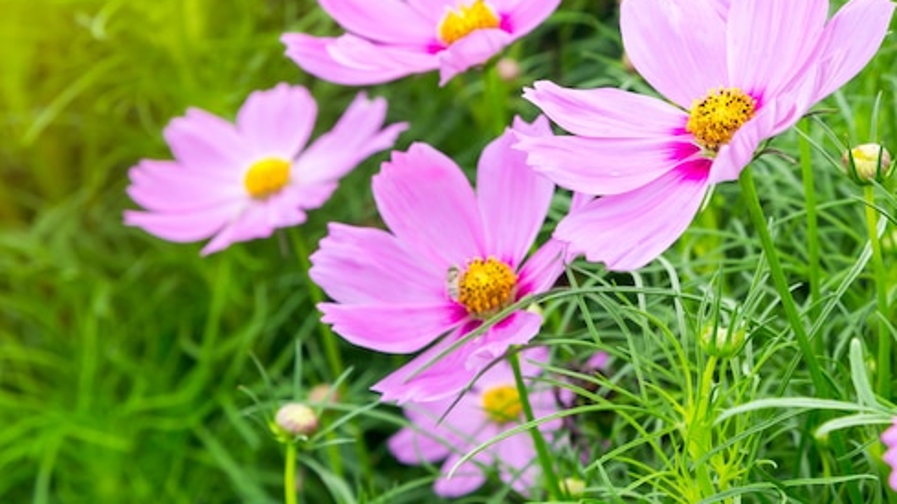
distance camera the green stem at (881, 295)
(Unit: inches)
Its depth is about 14.9 in.

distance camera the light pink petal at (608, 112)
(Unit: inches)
Its depth is about 15.5 in.

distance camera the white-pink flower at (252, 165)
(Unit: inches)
Its depth is about 22.6 in.

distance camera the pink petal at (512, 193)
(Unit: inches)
Its depth is about 16.7 in.

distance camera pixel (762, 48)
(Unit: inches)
Its depth is about 15.3 in.

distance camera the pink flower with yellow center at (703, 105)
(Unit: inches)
Its depth is about 15.5 in.

